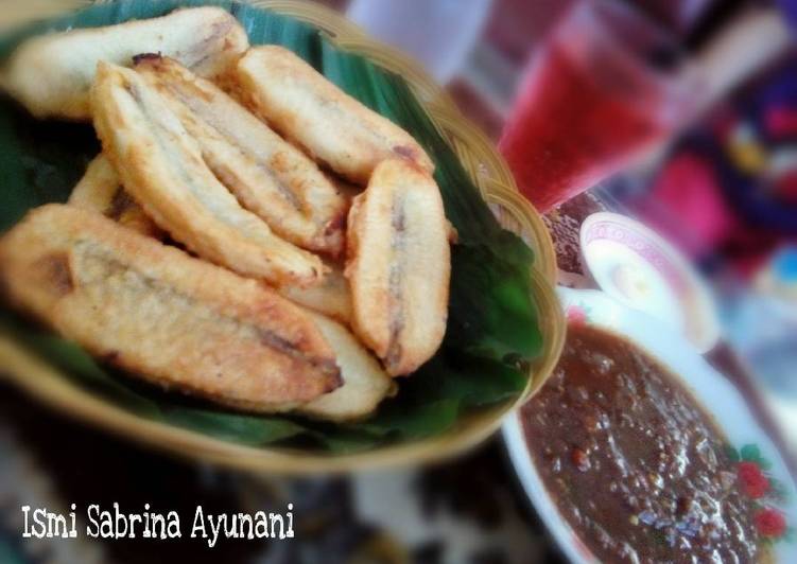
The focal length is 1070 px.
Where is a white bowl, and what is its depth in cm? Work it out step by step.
Position in the image: (648, 276)
Edges: (584, 222), (718, 335)
Size in pixels = √((718 − 584)² + (335 − 222)²) = 175 px
Real size ≈ 8.9 cm
Depth = focal length × real size ÷ size in pixels = 1070 × 8.9 ÷ 175 = 54.4 cm
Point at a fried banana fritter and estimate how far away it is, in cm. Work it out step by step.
Position in the image: (187, 183)
Edges: (93, 86), (284, 283)
Size in pixels = √((284 − 93)² + (283 − 86)²) = 274 px
Real size ≈ 10.9 cm
Depth = focal length × real size ÷ size in pixels = 1070 × 10.9 ÷ 274 = 42.6 cm
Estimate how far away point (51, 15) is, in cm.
45.0
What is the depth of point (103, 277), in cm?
39.4
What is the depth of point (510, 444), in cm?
44.2
